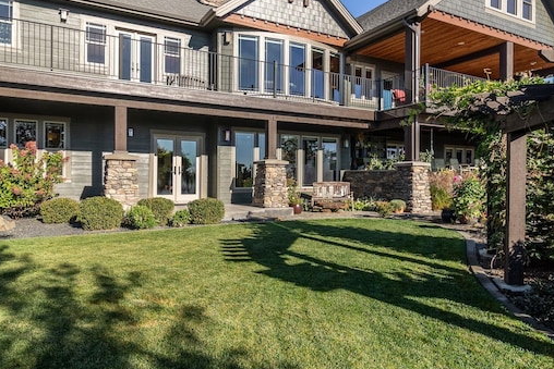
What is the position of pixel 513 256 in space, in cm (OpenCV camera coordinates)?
(294, 90, 461)

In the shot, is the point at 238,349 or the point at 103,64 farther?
the point at 103,64

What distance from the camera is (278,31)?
1324 centimetres

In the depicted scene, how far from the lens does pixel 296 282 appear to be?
4578 millimetres

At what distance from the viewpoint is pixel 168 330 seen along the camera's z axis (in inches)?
125

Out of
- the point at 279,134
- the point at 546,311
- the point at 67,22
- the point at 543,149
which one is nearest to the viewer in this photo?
the point at 546,311

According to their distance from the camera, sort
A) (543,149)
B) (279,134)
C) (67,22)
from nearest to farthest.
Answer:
1. (543,149)
2. (67,22)
3. (279,134)

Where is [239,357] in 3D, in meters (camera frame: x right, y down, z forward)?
(-0.30, 1.35, 2.79)

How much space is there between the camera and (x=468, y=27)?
43.6 ft

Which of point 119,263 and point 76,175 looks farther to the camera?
point 76,175

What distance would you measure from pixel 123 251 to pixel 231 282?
8.36ft

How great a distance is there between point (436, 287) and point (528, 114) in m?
2.27

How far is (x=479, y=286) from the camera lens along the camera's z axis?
465cm

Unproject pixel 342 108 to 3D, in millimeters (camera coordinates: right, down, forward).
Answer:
(2337, -2728, 12864)

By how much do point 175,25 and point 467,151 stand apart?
16.2 meters

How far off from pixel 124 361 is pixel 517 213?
15.6 feet

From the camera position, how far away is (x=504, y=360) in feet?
9.43

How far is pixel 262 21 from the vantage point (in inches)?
507

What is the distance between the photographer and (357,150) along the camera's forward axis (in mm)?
16045

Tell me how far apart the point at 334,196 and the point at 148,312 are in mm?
9569

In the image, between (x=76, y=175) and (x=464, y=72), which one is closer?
(x=76, y=175)

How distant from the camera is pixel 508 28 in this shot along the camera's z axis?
1461 cm

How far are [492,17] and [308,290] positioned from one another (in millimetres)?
14762
